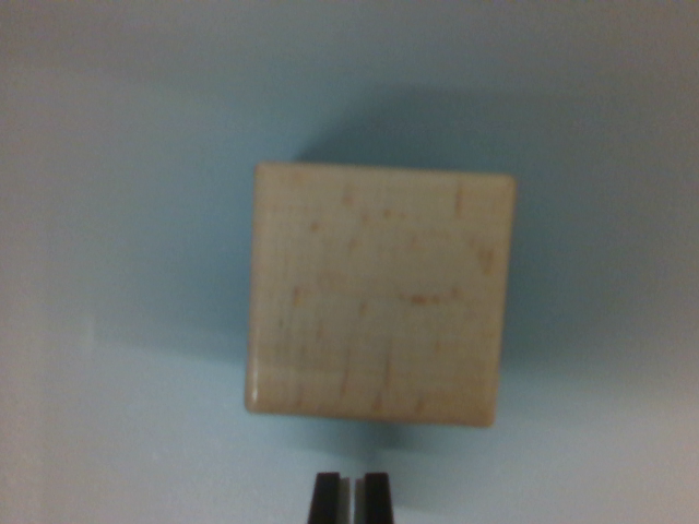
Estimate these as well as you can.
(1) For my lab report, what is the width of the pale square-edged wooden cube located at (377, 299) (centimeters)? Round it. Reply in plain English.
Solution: Edge to edge, the pale square-edged wooden cube located at (377, 299) spans 4 centimeters.
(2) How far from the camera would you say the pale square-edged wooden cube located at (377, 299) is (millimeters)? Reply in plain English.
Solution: The pale square-edged wooden cube located at (377, 299) lies at roughly 115 millimeters from the camera.
